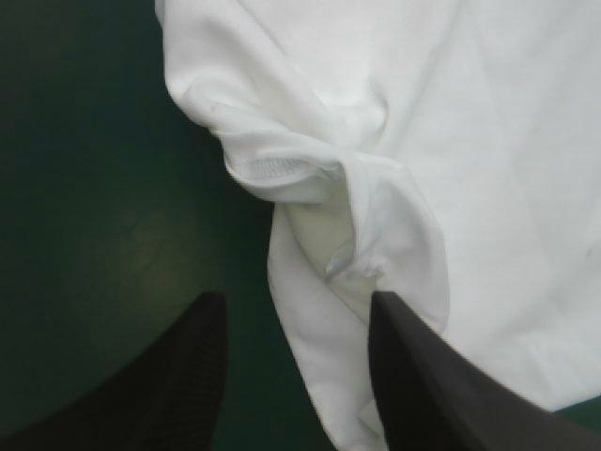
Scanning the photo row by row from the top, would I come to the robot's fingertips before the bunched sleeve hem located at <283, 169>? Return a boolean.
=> False
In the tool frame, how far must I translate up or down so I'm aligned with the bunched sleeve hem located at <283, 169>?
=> 2.8 cm up
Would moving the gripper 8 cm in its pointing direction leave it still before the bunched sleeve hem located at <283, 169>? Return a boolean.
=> False
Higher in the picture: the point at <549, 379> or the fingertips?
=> The fingertips
